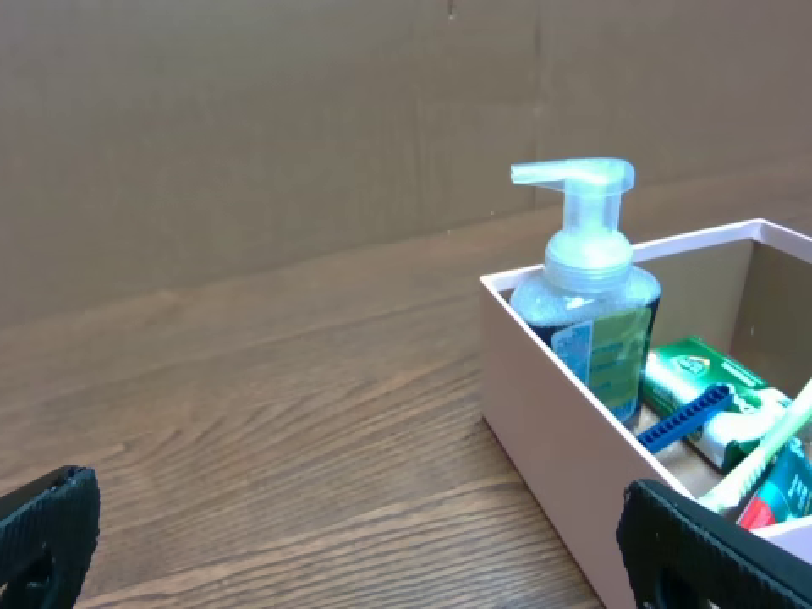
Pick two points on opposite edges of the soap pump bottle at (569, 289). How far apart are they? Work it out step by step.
Real span ~ 7.6 cm
Opposite edges: (515, 289), (660, 291)
Apparent span = sqrt((660 - 515)**2 + (291 - 289)**2) = 145 px
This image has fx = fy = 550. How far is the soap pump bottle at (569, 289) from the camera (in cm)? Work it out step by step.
Distance = focal length * real span / apparent span = 550 * 7.6 / 145 = 28.8 cm
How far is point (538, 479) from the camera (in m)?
0.290
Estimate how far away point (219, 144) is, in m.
0.556
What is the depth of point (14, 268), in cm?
56.1
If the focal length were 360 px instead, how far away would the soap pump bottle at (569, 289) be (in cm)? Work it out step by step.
Distance = focal length * real span / apparent span = 360 * 7.6 / 145 = 18.9 cm
